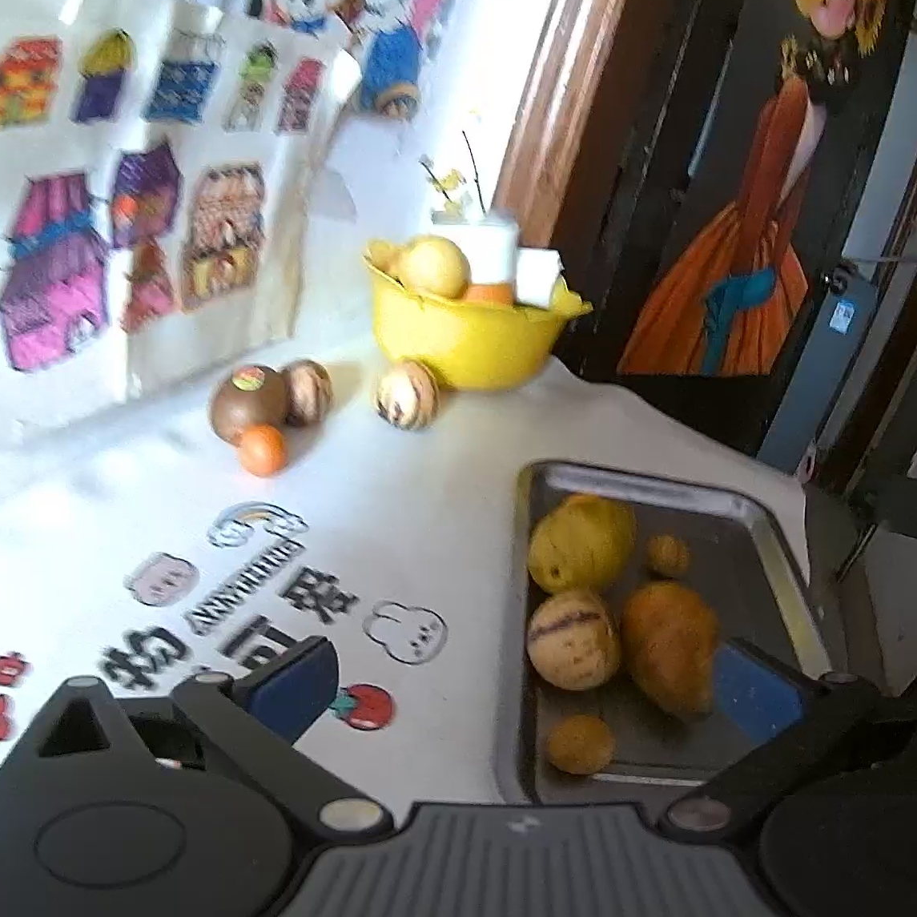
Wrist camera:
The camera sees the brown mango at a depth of 0.271 meters.
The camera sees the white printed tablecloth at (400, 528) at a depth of 0.357 meters.
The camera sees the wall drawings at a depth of 0.247 meters.
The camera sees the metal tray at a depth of 0.403 meters.
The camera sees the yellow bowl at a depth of 0.476 meters.
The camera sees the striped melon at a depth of 0.267 meters.
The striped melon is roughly 0.043 meters across.
